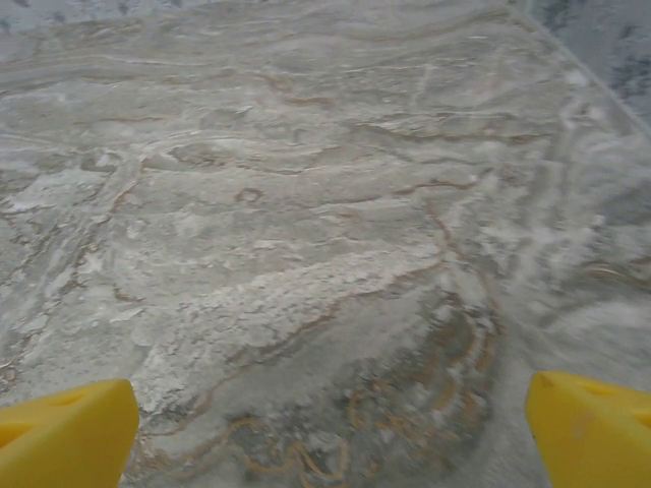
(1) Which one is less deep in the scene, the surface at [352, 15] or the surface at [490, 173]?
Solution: the surface at [490, 173]
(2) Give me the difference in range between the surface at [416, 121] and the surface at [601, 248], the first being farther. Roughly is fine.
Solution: 6 cm
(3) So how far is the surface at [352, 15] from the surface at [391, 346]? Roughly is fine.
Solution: 30 cm
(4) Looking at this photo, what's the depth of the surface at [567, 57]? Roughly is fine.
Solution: 28 cm
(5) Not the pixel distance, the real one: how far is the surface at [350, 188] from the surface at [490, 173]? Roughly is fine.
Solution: 8 cm
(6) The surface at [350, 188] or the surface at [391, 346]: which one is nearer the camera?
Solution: the surface at [391, 346]
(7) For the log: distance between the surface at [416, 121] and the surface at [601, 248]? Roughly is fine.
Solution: 13 cm
